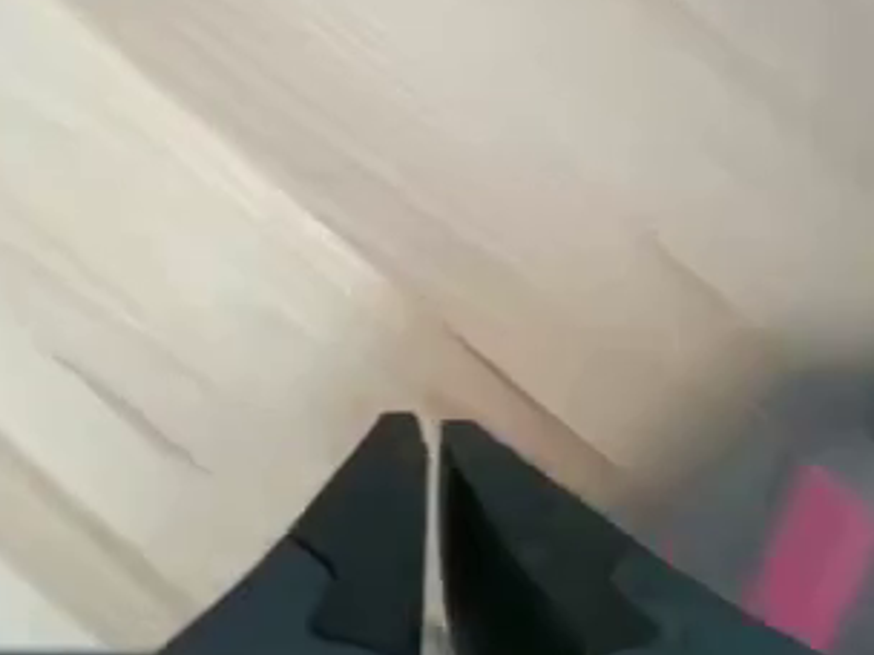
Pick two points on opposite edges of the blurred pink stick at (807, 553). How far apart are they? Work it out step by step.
Physical size: about 2.3 cm
Endpoints: (772, 539), (865, 576)
Size in the image = sqrt((865 - 772)^2 + (576 - 539)^2) = 100 px
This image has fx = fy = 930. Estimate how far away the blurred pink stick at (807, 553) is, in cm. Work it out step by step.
Depth = focal length * physical size / size in the image = 930 * 2.3 / 100 = 21.4 cm
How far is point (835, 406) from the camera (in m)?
0.215
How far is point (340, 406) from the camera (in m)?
0.228
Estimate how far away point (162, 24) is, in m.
0.228
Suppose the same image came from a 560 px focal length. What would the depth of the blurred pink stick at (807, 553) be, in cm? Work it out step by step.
Depth = focal length * physical size / size in the image = 560 * 2.3 / 100 = 12.9 cm
